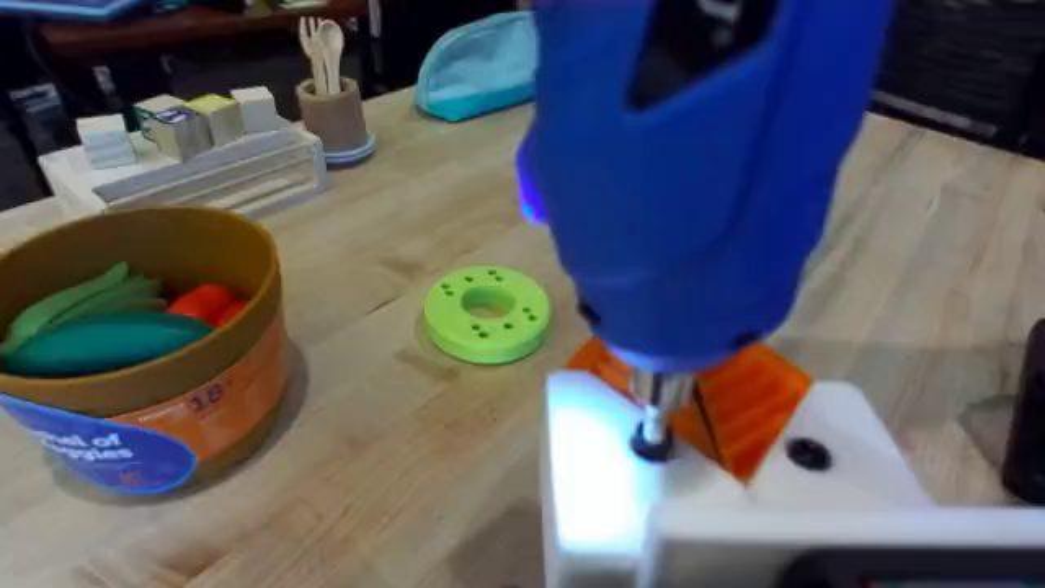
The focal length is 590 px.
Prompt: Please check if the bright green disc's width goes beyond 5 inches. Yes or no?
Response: No.

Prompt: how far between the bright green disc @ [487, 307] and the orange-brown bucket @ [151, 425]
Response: 8.9 inches.

